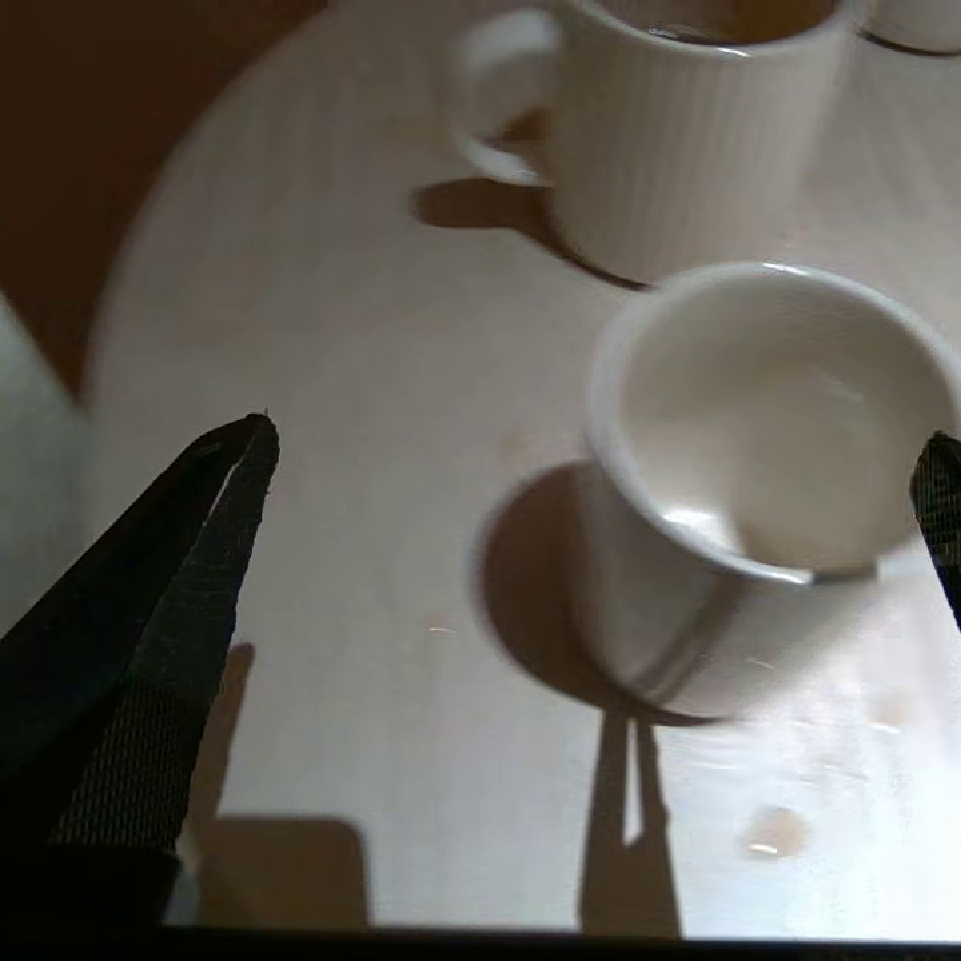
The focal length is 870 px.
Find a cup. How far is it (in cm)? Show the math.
Position in the image: (773, 453)
Edges: (651, 702), (834, 275)
Span in the image = √((834 - 651)² + (702 - 275)²) = 465 px
Physical span ≈ 12.7 cm
Depth = focal length · physical span / span in the image = 870 · 12.7 / 465 = 23.8 cm
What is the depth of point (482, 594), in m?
0.278
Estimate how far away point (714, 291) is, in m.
0.213
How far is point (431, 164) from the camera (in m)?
0.385
